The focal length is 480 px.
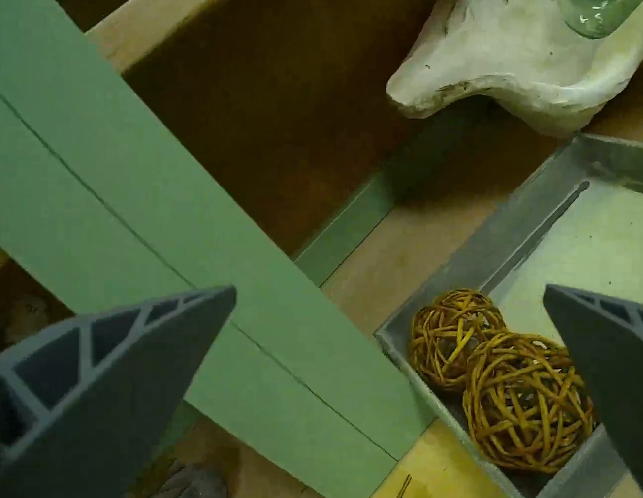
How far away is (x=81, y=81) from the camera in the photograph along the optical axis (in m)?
0.236

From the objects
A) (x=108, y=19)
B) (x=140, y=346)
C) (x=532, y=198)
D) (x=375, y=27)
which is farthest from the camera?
(x=375, y=27)

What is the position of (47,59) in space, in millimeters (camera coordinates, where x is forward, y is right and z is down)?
(227, -139, -90)

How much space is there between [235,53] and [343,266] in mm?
298

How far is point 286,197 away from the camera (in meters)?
0.610

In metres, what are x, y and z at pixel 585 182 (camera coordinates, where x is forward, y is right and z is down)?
(0.434, 0.258, -0.059)

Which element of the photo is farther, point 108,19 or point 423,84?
point 423,84

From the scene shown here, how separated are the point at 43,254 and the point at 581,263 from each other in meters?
0.382

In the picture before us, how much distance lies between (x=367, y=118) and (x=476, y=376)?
1.376ft

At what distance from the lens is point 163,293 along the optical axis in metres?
0.278

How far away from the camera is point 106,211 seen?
25.6 cm

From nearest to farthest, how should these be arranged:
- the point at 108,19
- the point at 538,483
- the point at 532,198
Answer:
the point at 108,19 < the point at 538,483 < the point at 532,198

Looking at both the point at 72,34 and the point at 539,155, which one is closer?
the point at 72,34

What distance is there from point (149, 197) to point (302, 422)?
0.583 ft

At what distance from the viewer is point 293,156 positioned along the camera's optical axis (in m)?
0.600

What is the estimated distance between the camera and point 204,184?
0.898 feet

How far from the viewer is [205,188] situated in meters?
0.274

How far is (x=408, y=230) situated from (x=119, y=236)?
39.4cm

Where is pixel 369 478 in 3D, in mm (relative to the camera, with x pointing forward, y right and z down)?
(368, 34, 172)

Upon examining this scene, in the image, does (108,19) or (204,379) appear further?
(204,379)

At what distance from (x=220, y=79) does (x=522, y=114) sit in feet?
1.119

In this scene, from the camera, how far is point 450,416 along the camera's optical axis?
317 millimetres

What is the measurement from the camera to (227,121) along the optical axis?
1.834 ft
